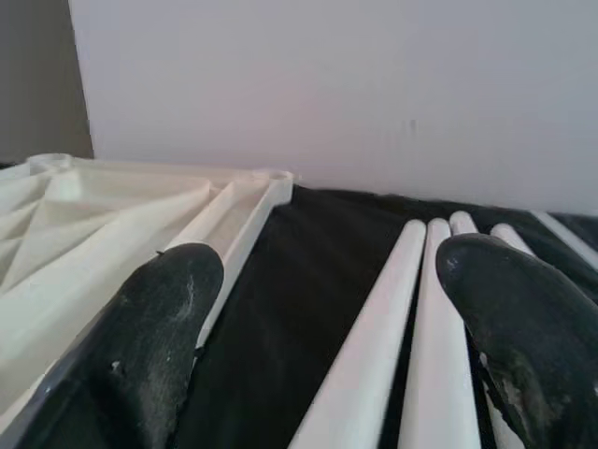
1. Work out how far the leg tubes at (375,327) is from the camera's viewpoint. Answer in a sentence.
The depth of the leg tubes at (375,327) is 9.0 in.
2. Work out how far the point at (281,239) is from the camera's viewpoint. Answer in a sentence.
The depth of the point at (281,239) is 15.1 in.
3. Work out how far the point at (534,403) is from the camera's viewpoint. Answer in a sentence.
The depth of the point at (534,403) is 2.6 in.
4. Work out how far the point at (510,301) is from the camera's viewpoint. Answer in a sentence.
The depth of the point at (510,301) is 2.9 in.
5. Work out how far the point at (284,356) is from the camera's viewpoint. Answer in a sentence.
The depth of the point at (284,356) is 9.0 in.
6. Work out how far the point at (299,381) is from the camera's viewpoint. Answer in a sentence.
The depth of the point at (299,381) is 8.3 in.
